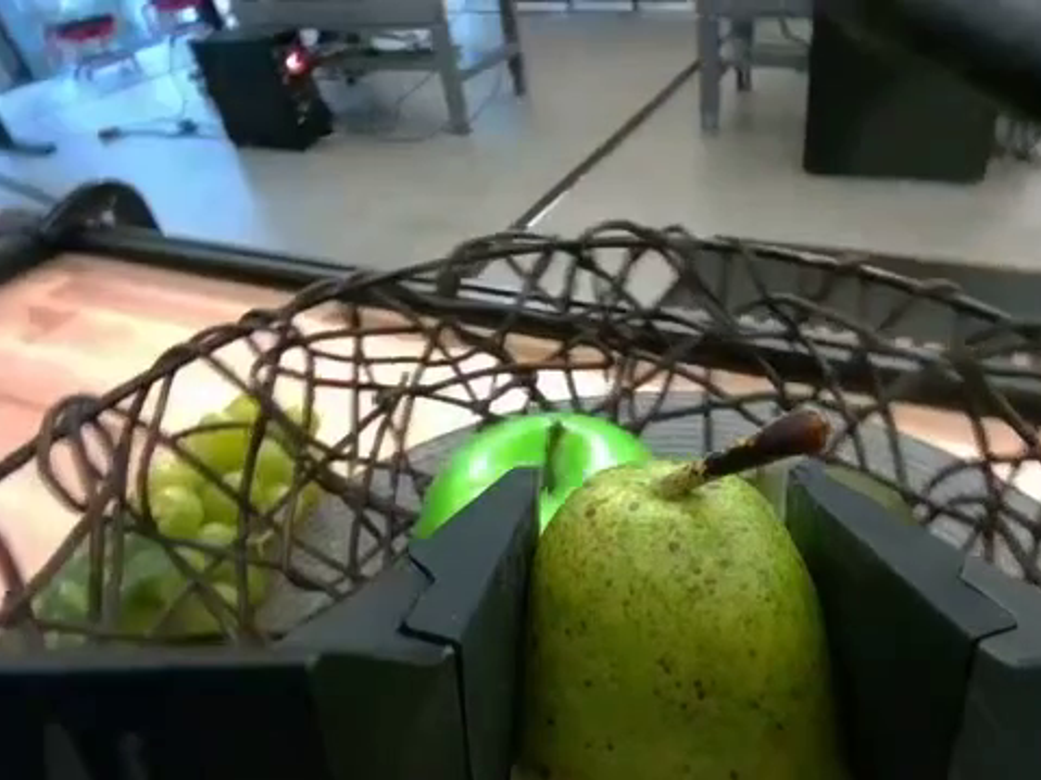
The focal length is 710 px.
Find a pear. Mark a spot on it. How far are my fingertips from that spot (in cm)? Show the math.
Where the fingertips would meet: pixel (682, 504), depth ≈ 10.9 cm
Pear: pixel (670, 620), depth ≈ 8.0 cm
Ahead = object depth − fingertip depth = 8.0 − 10.9 = -2.9 cm
Right of the fingertips ≈ -0.4 cm
Down from the fingertips ≈ 0.8 cm
Straight-line distance = √(ahead² + right² + down²) = √((-2.9)² + (-0.4)² + 0.8²) = 3.0 cm
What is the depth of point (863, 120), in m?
2.269
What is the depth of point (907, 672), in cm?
7.1
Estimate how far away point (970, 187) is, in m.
2.237
